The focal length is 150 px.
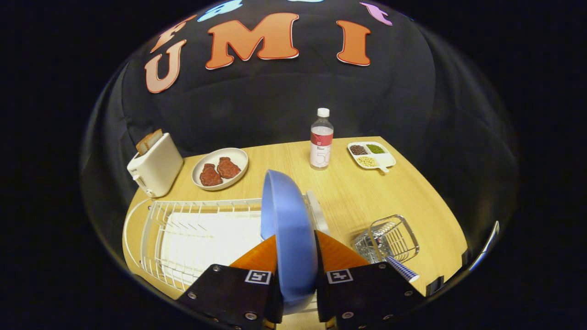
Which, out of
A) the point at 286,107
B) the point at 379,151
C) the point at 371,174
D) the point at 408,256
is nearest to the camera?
the point at 408,256

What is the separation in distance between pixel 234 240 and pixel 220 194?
160 millimetres

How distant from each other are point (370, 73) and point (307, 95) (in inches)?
11.81

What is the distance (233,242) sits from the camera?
24.4 cm

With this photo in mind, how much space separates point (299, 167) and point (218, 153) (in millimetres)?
287

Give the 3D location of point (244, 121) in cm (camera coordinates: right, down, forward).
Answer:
(-20.8, -22.3, 53.4)

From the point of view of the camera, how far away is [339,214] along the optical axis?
30.2 centimetres

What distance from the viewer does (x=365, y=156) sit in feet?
1.455

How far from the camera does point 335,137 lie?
638 mm

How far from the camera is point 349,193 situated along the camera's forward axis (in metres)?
0.353

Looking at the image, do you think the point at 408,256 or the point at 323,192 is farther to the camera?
the point at 323,192

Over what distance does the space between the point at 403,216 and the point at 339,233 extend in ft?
0.551

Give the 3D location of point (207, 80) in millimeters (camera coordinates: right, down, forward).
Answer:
(-335, -387, 379)

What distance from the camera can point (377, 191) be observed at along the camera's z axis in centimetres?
34.9

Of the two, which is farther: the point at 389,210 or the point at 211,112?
the point at 211,112

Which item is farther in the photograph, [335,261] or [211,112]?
[211,112]

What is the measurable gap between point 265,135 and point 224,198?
1.154 feet

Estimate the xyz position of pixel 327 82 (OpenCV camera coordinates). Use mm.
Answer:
(110, -380, 463)

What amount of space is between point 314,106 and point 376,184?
39.6 centimetres

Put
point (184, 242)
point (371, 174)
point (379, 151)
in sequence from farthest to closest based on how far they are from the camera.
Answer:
point (379, 151) → point (371, 174) → point (184, 242)

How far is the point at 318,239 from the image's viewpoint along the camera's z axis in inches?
4.55

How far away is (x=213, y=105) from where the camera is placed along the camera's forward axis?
1.505ft

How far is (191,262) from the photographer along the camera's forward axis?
0.609 ft
